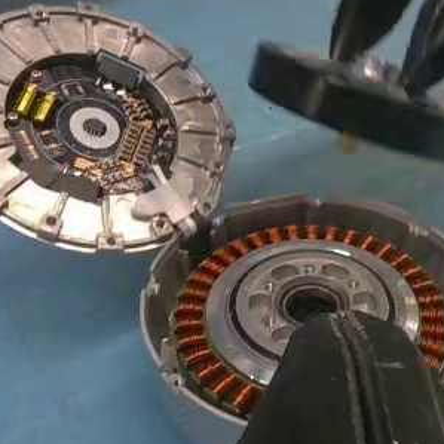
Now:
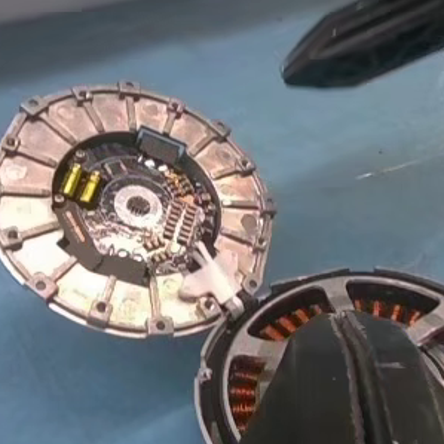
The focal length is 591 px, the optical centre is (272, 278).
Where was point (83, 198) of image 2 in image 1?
[38, 117]
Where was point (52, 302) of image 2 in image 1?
[2, 214]
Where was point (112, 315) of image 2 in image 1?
[62, 229]
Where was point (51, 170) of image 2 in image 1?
[4, 87]
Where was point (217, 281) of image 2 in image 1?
[171, 202]
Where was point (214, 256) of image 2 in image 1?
[169, 178]
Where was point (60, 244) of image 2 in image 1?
[12, 160]
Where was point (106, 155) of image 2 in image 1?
[63, 76]
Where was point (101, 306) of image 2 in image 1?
[51, 220]
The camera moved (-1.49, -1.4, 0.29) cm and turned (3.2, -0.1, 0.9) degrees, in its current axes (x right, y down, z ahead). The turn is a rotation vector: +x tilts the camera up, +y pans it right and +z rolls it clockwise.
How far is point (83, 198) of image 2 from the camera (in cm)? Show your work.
Same point in image 1: (38, 117)
Lens distortion: small
Corrected for the turn = (38, 117) rotated by (-3.2, 0.1, -0.9) degrees = (40, 156)
Disparity in x = 40 - 83 = -43 px
Pixels from centre = 40 - 272 = -232 px
Depth = (focal length × move right - pixels from centre × move ahead) / disparity = (591 × (-1.49) - (-232) × 0.29) / (-43) = (-880.59 - (-67.28)) / (-43) = -813.31 / (-43) = 18.9 cm
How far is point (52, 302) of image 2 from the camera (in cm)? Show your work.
Same point in image 1: (2, 214)
Lens distortion: small
Corrected for the turn = (2, 214) rotated by (-3.2, 0.1, -0.9) degrees = (4, 251)
Disparity in y = 251 - 302 = -51 px
Pixels from centre = 251 - 278 = -27 px
Depth = (focal length × move down - pixels from centre × move ahead) / disparity = (591 × (-1.4) - (-27) × 0.29) / (-51) = (-827.4 - (-7.83)) / (-51) = -819.57 / (-51) = 16.1 cm
